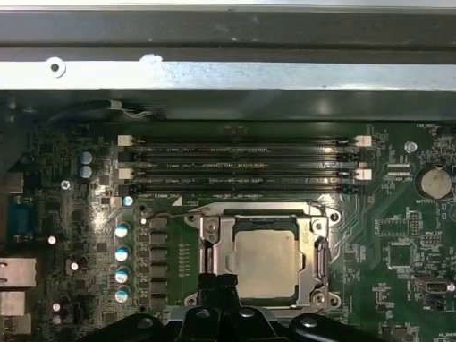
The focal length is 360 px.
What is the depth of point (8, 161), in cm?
17.6
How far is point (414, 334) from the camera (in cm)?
23.4
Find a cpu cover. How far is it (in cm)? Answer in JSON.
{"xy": [210, 258], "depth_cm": 22.6}
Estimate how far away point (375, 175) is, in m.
0.235
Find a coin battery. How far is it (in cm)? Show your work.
Location: (434, 183)
Edges: (417, 183), (451, 183)
Apparent size = 451 - 417 = 34 px
Physical size ≈ 2.3 cm
Distance from the camera = focal length · physical size / apparent size = 360 · 2.3 / 34 = 24.4 cm
